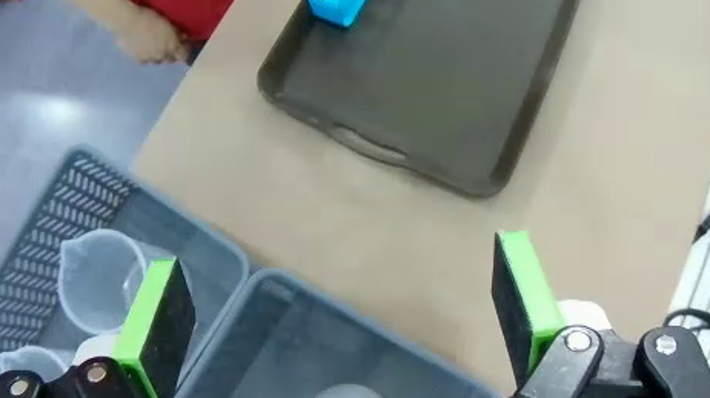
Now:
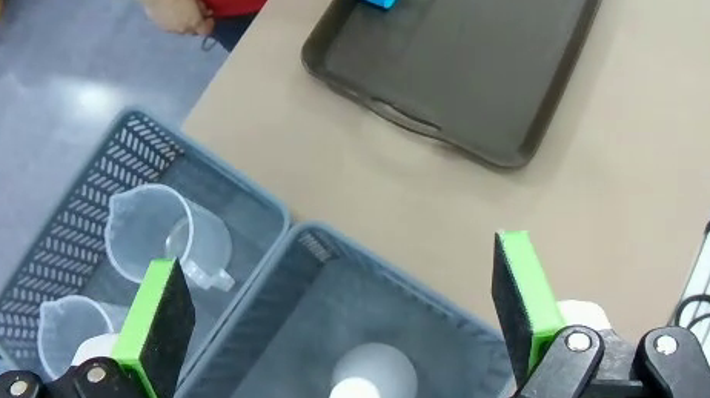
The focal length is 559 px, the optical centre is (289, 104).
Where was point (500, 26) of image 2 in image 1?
[468, 43]
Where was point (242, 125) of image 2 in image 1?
[198, 156]
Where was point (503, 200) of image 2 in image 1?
[476, 229]
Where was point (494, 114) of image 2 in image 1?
[464, 138]
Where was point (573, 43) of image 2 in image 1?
[547, 59]
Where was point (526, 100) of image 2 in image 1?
[497, 121]
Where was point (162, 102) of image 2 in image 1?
[124, 117]
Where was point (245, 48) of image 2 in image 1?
[198, 73]
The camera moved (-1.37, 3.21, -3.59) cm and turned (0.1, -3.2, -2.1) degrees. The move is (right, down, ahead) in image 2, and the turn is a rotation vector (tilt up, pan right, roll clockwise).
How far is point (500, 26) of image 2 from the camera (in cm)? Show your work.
In image 1: (468, 43)
Lens distortion: too large to triangulate
Depth by eye ~ 61.8 cm
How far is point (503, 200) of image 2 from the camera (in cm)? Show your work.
In image 1: (476, 229)
Lens distortion: too large to triangulate
Depth by eye ~ 54.9 cm
